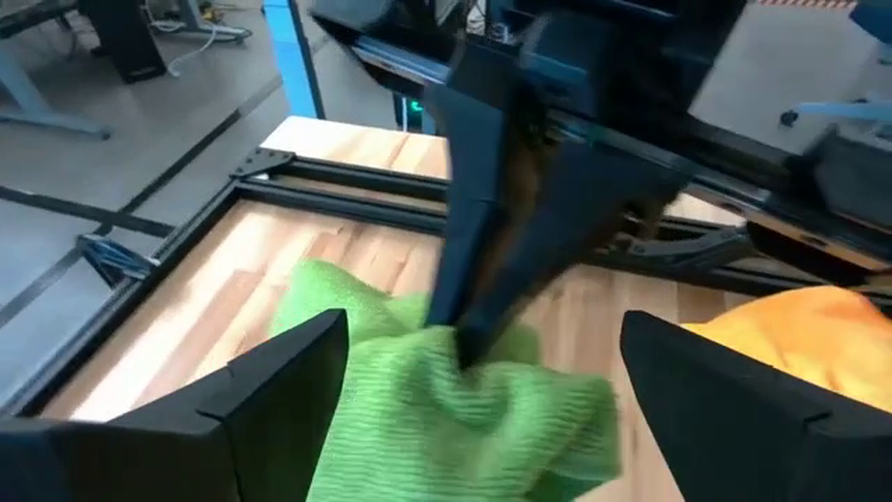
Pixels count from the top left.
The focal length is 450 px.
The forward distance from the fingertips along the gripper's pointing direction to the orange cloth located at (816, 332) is twenty-one centimetres.
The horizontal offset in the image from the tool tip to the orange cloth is twenty-seven centimetres right.
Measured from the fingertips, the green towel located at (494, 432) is three centimetres away.
